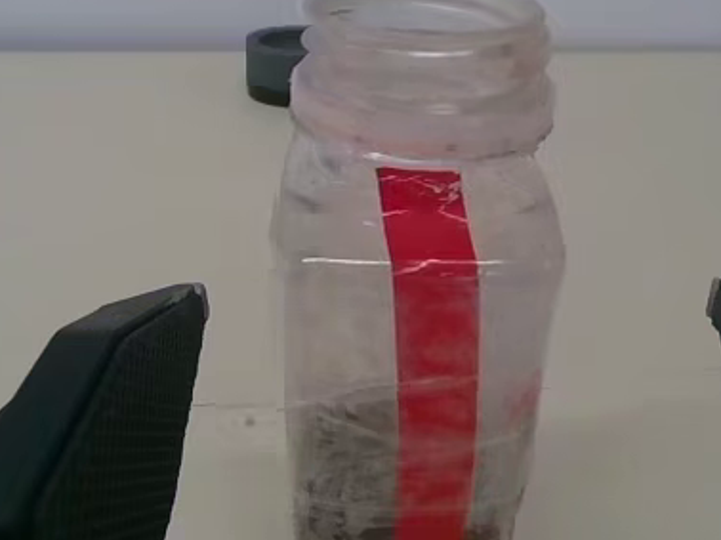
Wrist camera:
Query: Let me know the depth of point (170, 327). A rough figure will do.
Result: around 9 cm
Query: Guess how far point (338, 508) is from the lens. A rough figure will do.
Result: around 11 cm
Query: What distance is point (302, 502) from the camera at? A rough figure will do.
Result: around 12 cm
